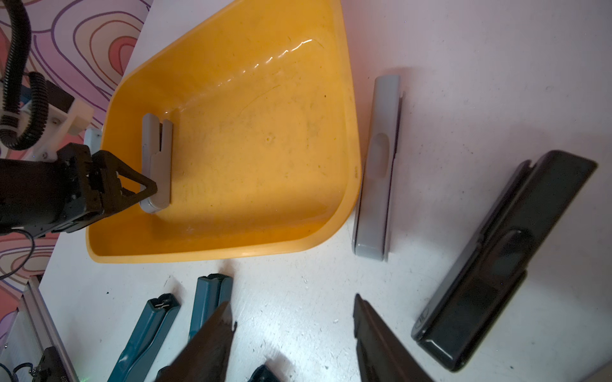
the spot at column 394, row 63 to the spot at column 389, row 141 depth separation ... 1.7 inches
the yellow tray located at column 331, row 115 or the spot at column 468, row 91 farther away ... the yellow tray located at column 331, row 115
more remote of the spot at column 297, row 130 and the spot at column 495, row 202 ... the spot at column 297, row 130
